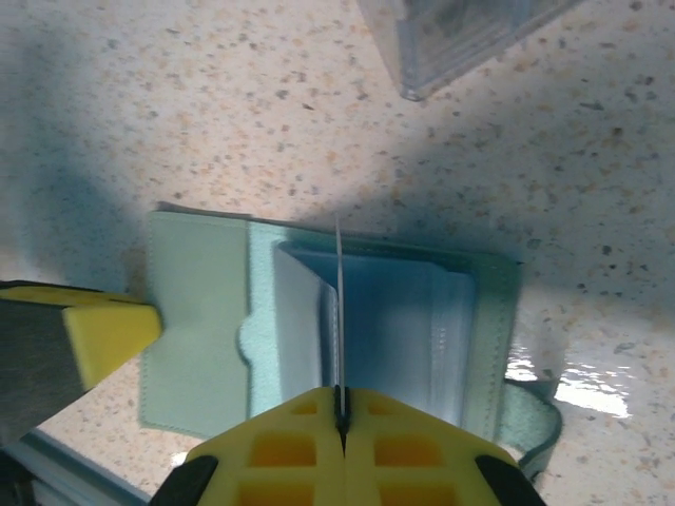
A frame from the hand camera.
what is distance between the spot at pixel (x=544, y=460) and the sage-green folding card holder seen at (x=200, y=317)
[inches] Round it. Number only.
6
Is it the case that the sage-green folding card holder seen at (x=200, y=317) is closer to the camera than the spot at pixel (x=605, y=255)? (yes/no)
no
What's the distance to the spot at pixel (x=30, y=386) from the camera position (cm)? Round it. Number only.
16
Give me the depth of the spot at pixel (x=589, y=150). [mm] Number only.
107
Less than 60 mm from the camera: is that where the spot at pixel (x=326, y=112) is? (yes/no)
no
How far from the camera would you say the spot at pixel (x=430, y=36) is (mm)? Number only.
119
